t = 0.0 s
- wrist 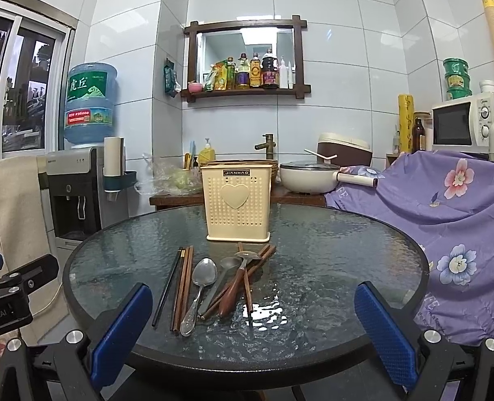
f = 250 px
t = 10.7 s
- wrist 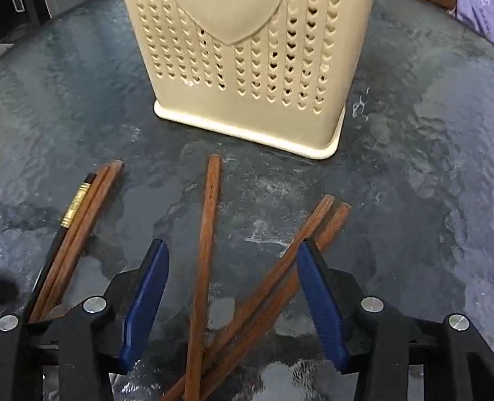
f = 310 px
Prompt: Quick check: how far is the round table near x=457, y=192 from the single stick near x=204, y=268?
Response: Approx. 17.2 centimetres

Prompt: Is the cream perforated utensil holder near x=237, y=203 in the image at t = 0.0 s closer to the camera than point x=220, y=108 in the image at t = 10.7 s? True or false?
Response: False

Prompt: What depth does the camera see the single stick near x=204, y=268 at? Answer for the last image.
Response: Approx. 15.3 centimetres

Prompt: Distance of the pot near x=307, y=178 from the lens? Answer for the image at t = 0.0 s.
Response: Approx. 103.0 centimetres

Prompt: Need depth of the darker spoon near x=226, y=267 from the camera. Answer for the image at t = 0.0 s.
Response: Approx. 38.1 centimetres

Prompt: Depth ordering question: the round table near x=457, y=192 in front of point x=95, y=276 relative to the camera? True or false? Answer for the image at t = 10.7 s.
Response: False

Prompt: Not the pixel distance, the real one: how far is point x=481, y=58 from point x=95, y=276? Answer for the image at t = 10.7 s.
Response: Approx. 45.9 centimetres

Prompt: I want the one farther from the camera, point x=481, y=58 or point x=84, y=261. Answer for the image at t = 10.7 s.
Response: Point x=481, y=58

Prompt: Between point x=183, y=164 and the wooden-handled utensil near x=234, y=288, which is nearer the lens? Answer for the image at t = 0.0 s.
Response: The wooden-handled utensil near x=234, y=288

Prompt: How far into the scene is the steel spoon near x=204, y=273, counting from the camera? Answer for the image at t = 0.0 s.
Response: Approx. 34.8 centimetres

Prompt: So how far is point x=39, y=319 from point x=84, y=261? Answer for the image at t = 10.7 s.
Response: Approx. 4.4 centimetres

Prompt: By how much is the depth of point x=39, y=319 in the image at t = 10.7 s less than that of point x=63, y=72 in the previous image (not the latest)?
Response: 81.6 centimetres

